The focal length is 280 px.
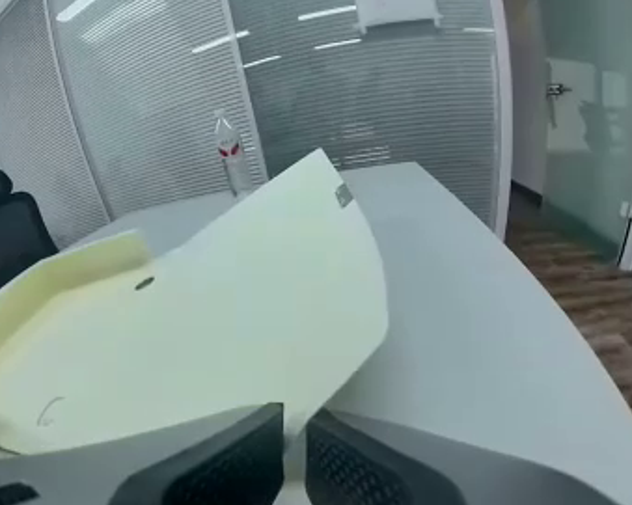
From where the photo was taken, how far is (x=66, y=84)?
1170mm

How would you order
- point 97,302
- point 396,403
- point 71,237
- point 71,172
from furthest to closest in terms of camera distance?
point 71,237, point 71,172, point 97,302, point 396,403

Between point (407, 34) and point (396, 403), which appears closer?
point (396, 403)

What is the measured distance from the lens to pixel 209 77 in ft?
3.694

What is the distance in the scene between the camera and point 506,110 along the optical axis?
102.2 cm

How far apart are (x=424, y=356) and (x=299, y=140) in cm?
120.3

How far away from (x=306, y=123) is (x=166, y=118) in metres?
0.698

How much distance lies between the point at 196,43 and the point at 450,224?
1.351m

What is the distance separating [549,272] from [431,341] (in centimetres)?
166.6

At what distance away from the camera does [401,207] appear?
0.428 meters

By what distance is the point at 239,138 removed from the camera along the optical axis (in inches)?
26.74

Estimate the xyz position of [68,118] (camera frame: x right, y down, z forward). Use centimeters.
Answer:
(-144.8, -83.0, 125.4)

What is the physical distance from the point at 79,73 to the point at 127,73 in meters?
0.377

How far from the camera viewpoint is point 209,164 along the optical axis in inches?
51.65

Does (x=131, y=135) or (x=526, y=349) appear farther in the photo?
(x=131, y=135)

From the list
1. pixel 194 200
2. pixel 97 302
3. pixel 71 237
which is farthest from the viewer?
pixel 71 237

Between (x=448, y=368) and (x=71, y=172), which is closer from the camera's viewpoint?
(x=448, y=368)

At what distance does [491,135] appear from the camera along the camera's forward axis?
109.2 centimetres

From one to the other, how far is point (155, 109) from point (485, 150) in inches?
61.29

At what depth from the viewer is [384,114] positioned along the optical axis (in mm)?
1127

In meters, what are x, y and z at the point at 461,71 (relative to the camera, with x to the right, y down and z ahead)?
(0.598, -0.747, 1.000)

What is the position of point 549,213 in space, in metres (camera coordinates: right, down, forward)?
(1.771, -0.323, 1.822)

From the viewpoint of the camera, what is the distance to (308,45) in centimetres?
103.7
